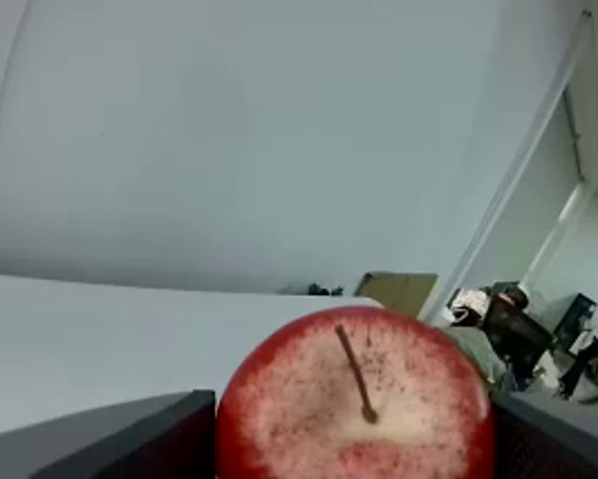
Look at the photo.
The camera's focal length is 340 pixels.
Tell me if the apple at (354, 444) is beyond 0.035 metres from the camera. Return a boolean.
True
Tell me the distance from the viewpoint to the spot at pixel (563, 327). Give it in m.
4.265 metres
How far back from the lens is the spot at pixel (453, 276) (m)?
1.747 metres
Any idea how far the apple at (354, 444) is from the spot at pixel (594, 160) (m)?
4.880 metres
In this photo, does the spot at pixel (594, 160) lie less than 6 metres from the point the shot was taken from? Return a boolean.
True
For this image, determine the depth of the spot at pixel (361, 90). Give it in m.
0.749 metres
